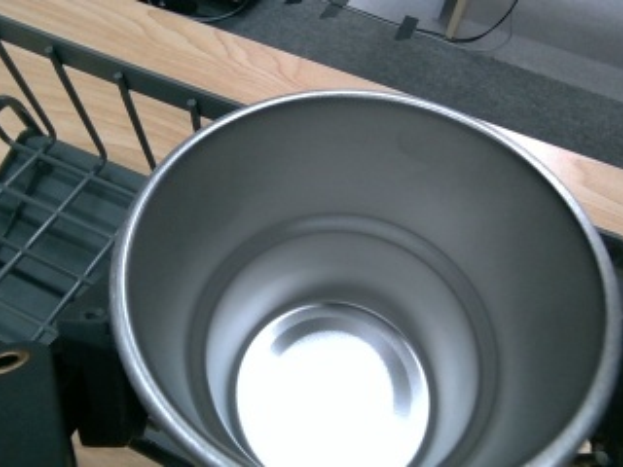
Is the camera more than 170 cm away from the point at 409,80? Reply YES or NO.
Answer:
NO
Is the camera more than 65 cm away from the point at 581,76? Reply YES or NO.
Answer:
YES
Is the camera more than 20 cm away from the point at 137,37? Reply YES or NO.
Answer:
YES
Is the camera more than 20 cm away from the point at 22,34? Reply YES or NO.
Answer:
NO
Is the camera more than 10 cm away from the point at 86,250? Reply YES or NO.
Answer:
YES
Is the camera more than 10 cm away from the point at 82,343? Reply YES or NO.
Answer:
NO
